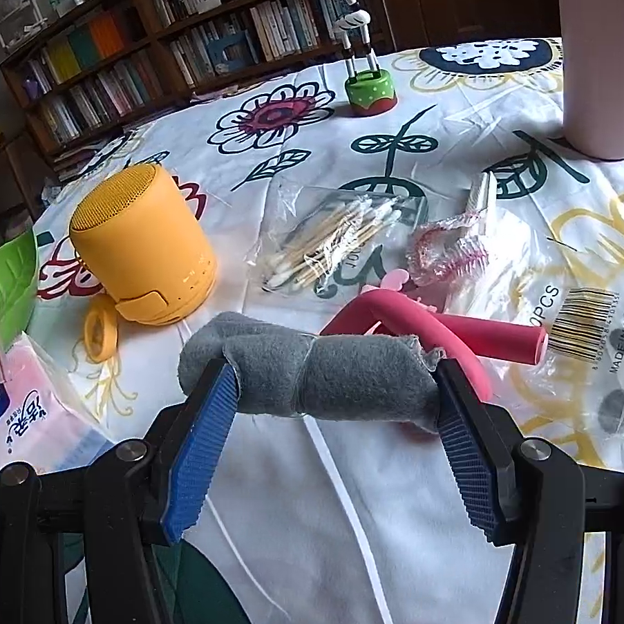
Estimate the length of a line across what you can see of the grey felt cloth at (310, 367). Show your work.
Actual size ~ 2.3 cm
Edges: (305, 413), (315, 335)
Apparent size = sqrt((315 - 305)**2 + (413 - 335)**2) = 79 px
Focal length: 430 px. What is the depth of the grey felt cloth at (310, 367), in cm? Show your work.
Distance = focal length * actual size / apparent size = 430 * 2.3 / 79 = 12.5 cm
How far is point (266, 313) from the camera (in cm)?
23.2
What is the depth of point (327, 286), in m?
0.233
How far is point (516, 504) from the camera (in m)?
0.063
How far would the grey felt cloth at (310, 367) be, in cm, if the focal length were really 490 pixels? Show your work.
Distance = focal length * actual size / apparent size = 490 * 2.3 / 79 = 14.3 cm
